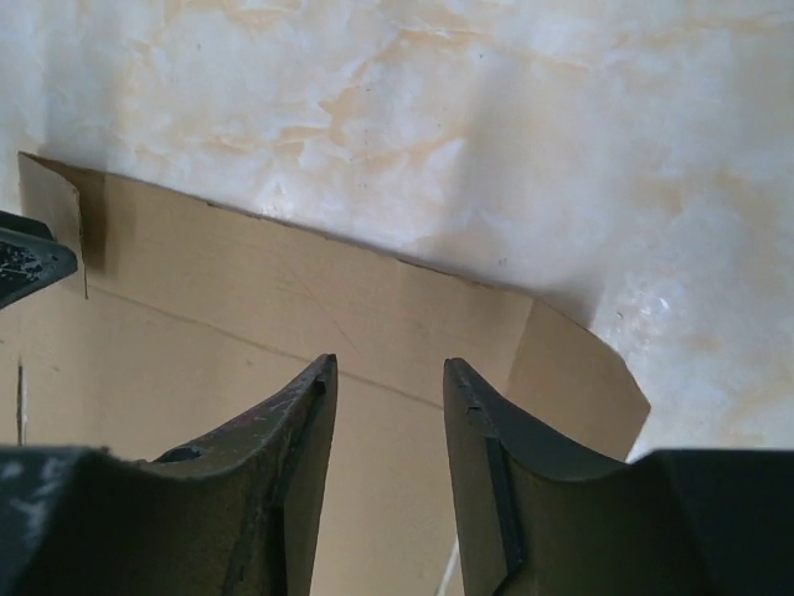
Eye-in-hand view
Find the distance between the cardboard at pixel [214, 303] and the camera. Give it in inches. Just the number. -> 9
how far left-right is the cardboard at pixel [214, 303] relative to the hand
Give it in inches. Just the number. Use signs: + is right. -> -3
